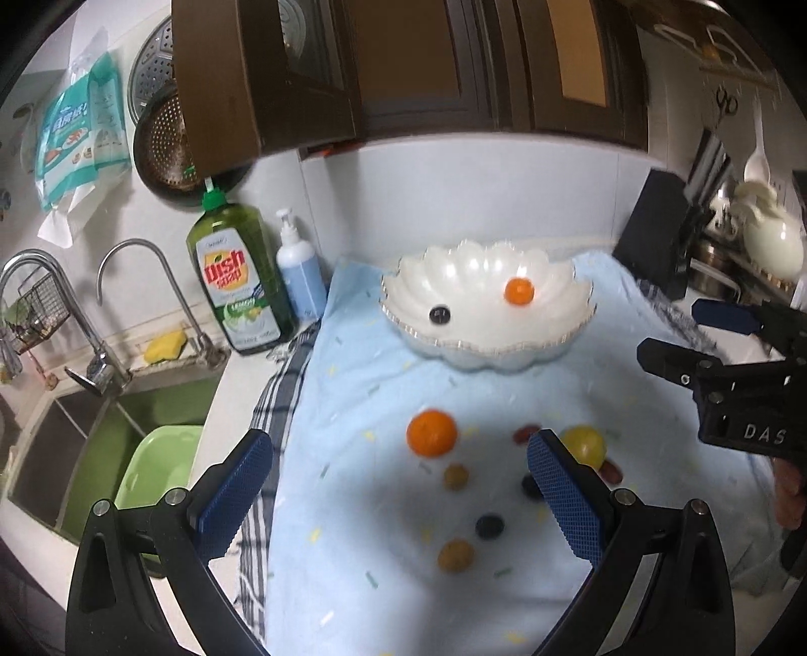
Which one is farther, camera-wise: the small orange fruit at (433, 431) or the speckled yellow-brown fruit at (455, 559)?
I'd go with the small orange fruit.
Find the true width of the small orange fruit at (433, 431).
Close to 1.8in.
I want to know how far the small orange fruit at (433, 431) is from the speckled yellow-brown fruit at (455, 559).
Around 4.4in.
